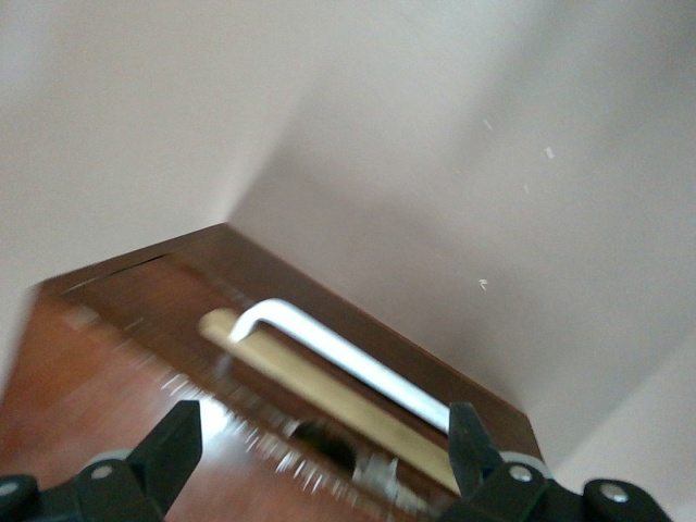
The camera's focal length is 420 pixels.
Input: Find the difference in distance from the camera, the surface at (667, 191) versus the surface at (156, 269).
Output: 5.5 centimeters
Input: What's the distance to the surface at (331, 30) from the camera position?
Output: 34.4 centimeters
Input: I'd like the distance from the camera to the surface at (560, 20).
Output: 31.1 centimeters
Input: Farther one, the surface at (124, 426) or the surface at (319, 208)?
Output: the surface at (319, 208)
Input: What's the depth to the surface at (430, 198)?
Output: 36.5 centimeters
